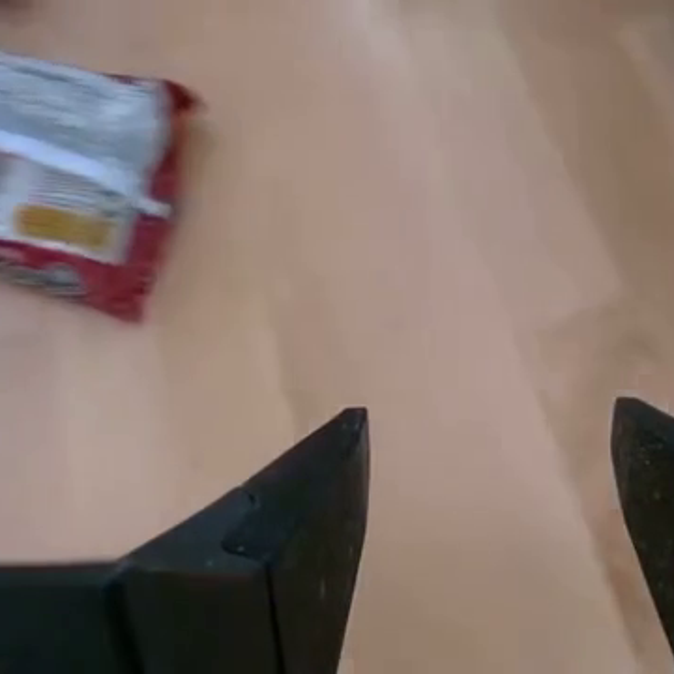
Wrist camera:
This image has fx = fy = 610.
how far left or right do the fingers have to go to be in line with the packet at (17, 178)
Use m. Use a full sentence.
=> For the fingers to line up with the packet at (17, 178), the hand should shift 0.182 m left.
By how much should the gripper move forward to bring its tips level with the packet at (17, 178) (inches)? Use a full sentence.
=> The approach-axis offset between the TCP and the packet at (17, 178) is 6.4 in.
